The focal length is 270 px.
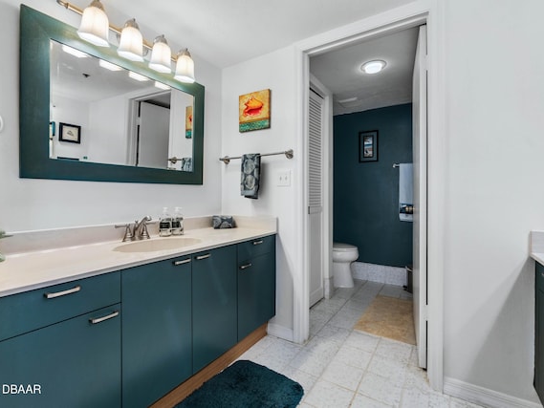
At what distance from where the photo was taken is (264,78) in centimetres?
212

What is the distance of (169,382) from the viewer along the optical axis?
4.19ft

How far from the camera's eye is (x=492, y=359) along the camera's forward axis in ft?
4.60

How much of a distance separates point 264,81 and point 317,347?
2.04 meters

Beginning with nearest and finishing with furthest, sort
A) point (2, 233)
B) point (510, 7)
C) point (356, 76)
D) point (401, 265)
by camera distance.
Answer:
point (2, 233)
point (510, 7)
point (356, 76)
point (401, 265)

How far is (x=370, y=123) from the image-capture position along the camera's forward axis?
3449mm

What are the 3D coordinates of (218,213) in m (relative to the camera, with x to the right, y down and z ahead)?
(-0.46, 0.08, 2.32)

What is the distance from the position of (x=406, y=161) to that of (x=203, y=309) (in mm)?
2873

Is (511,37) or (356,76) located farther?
(356,76)

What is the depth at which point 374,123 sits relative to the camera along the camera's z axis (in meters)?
3.42

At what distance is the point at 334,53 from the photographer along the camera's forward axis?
7.10 feet

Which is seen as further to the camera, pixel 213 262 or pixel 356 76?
pixel 356 76

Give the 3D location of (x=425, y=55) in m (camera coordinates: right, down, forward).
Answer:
(0.90, -0.87, 1.60)

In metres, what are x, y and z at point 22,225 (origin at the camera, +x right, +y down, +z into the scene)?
(-1.17, 0.10, 1.26)

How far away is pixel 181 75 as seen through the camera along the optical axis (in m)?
1.74

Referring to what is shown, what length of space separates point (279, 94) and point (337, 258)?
197 centimetres

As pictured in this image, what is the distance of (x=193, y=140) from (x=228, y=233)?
776mm

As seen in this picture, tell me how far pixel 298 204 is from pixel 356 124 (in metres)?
2.10

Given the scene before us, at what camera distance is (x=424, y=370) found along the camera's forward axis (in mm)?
1668

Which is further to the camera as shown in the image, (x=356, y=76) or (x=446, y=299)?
(x=356, y=76)

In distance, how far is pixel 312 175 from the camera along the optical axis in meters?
2.69

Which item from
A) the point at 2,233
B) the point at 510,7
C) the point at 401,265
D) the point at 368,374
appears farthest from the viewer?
the point at 401,265

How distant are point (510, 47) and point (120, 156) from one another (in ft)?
7.13
